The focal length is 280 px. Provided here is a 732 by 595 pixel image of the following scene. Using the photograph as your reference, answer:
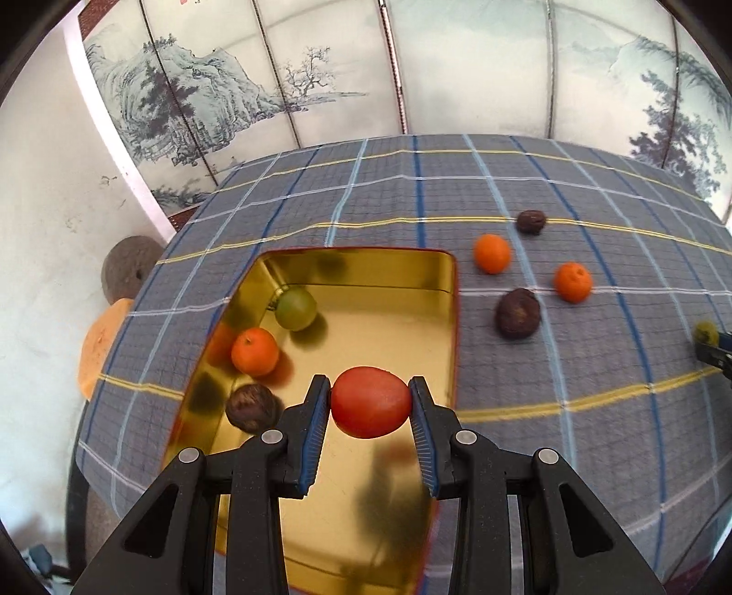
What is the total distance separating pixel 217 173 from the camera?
112.4 centimetres

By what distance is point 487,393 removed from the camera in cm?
18.1

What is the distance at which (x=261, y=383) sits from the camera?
0.218 meters

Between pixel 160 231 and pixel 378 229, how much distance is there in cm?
173.5

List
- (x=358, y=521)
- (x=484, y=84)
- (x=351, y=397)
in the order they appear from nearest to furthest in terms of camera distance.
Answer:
(x=351, y=397) → (x=358, y=521) → (x=484, y=84)

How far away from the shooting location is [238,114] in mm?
881

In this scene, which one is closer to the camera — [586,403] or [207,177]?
[586,403]

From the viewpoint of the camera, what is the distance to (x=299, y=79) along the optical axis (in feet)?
2.449

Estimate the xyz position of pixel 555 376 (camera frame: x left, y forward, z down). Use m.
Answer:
(-0.143, 0.174, 0.050)

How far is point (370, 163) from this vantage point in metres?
0.434

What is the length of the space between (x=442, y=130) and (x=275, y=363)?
86.5 centimetres

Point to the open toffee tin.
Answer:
(451,293)

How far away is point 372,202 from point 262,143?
98.3 cm

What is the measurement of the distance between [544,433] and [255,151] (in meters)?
1.333

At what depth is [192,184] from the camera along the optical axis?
1163mm

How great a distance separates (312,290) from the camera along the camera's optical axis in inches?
10.52

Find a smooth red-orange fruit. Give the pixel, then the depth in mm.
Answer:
[371,401], 99 mm

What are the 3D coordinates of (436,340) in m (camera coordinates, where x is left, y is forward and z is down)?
(-0.054, 0.214, 0.024)

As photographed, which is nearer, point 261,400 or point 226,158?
point 261,400
